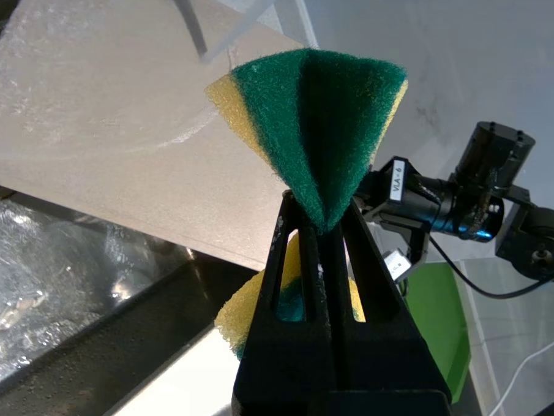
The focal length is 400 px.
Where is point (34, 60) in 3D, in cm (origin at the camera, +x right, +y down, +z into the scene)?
(-21.8, -13.2, 36.0)

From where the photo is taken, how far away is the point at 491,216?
0.403 m

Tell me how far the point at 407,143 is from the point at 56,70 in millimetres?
497

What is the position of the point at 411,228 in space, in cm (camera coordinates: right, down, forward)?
(14.1, 2.2, 41.7)

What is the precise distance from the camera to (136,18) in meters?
0.406

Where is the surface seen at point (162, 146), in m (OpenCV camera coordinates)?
(-0.112, -0.061, 0.392)

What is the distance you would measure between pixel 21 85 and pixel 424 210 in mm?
395

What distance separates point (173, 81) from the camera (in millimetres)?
412

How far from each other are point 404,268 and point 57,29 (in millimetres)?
408

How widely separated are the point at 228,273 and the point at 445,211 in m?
0.379

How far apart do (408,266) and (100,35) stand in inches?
15.09

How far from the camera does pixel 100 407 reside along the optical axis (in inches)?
20.07

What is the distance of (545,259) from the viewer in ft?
1.268

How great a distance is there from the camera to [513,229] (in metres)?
0.390

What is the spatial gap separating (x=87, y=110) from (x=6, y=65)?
0.074 m

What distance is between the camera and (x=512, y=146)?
381mm

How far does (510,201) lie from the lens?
40.0 centimetres

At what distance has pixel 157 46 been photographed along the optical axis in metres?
0.411
